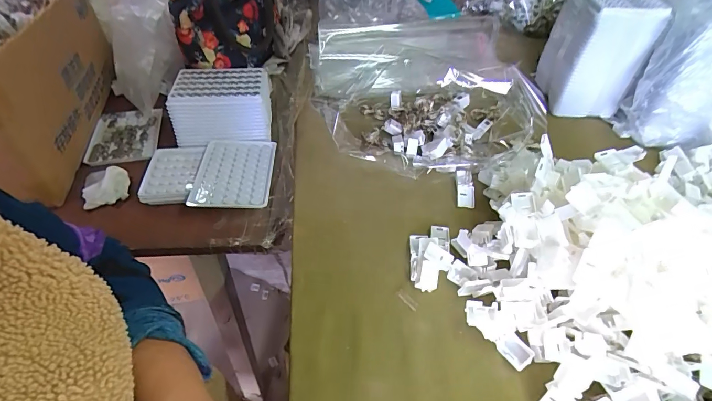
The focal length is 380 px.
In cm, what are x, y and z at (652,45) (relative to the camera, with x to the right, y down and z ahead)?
(39.4, -20.6, 50.7)

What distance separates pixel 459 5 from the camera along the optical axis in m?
1.00

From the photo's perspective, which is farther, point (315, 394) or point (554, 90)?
point (554, 90)

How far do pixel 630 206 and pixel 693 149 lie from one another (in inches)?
11.46

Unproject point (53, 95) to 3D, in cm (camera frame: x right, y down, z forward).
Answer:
(-36.6, -12.7, 46.2)

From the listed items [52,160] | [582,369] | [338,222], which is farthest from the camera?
[52,160]

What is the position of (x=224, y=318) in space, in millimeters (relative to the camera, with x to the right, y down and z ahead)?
(-231, 207, 667)

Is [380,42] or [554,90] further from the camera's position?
[380,42]

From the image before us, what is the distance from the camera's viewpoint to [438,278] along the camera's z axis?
0.36 meters

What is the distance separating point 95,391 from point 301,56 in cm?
62.9

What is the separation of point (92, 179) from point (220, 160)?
156 millimetres

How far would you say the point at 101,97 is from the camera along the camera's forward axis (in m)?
0.60

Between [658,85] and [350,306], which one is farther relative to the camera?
[658,85]

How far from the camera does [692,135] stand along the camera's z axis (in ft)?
1.67

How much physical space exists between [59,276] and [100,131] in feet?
1.46

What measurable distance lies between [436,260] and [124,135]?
0.49m

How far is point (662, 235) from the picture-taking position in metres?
0.28

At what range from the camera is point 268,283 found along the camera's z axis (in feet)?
3.89

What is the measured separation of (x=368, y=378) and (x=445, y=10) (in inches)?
37.74

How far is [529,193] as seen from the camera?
0.35 m

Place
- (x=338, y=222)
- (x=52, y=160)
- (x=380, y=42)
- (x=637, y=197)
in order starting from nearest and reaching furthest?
(x=637, y=197) < (x=338, y=222) < (x=52, y=160) < (x=380, y=42)

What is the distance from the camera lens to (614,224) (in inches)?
11.54

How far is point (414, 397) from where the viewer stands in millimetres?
293
